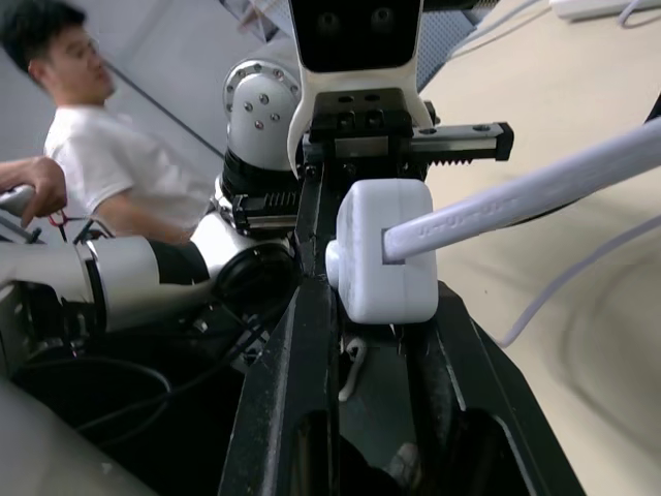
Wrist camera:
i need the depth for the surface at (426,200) About 7.3 centimetres
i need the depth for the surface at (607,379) About 19.1 centimetres
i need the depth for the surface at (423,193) About 7.3 centimetres
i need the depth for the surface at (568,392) About 20.1 centimetres
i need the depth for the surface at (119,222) About 91.7 centimetres
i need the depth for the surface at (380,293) About 7.1 centimetres
